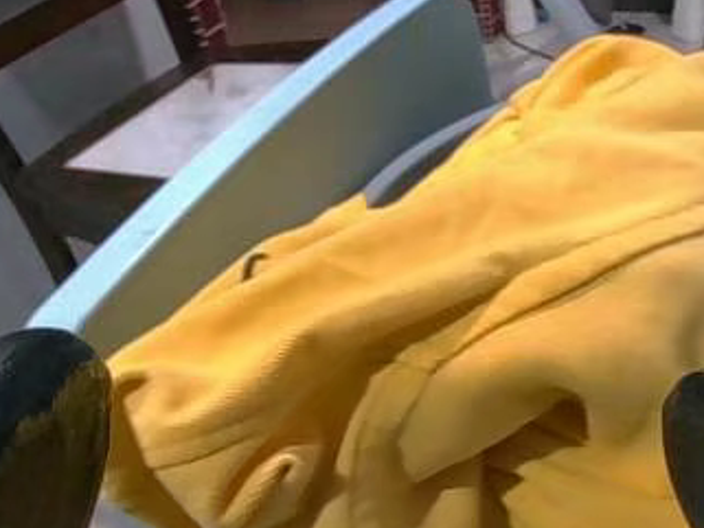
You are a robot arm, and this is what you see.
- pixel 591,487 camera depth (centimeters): 24.9
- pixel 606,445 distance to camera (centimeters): 24.4
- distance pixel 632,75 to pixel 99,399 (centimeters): 32.3
